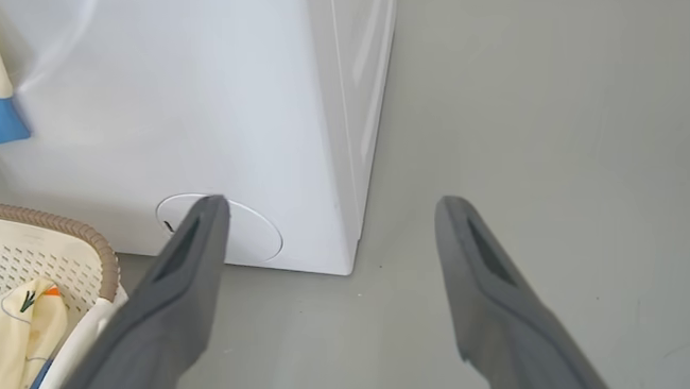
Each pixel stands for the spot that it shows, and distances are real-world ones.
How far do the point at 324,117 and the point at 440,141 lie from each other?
289 millimetres

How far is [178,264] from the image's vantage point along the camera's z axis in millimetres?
80

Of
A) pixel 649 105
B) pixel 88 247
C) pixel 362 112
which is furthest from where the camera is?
pixel 649 105

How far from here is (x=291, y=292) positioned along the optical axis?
0.473m

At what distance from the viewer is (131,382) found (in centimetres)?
6.1

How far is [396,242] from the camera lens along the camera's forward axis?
494 mm

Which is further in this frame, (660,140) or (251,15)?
(660,140)

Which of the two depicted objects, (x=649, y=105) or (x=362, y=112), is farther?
(x=649, y=105)

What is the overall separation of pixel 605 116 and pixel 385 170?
24.4cm

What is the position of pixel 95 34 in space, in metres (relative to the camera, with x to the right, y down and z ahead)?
(-0.137, -0.086, 0.270)

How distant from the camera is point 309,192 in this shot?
364mm

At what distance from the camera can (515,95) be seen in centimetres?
60.0

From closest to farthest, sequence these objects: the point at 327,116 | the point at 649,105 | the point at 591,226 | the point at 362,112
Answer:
the point at 327,116 < the point at 362,112 < the point at 591,226 < the point at 649,105

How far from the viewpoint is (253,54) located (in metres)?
0.266

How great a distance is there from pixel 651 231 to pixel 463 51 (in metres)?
0.298

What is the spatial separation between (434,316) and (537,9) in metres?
0.464

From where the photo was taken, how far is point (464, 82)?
0.620 m

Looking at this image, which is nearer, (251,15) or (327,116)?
(251,15)

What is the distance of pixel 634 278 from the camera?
17.93 inches

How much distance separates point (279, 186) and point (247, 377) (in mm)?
168

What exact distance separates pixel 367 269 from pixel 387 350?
0.072 meters

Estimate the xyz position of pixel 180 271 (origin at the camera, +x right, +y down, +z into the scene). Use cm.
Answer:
(-2.4, 1.1, 7.6)

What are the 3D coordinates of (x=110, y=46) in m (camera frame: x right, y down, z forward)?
(-0.129, -0.081, 0.275)
